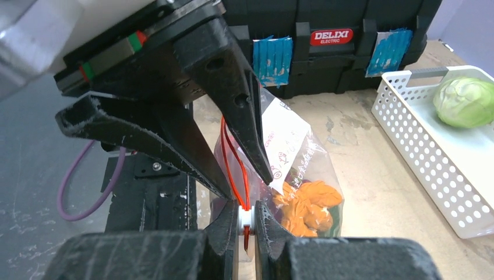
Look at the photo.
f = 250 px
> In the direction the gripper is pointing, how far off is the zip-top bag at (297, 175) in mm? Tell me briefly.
The axial distance from the jaws to the zip-top bag at (297, 175) is 68 millimetres.
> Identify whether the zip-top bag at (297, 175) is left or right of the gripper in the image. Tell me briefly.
Horizontally, the zip-top bag at (297, 175) is offset from the gripper to the right.
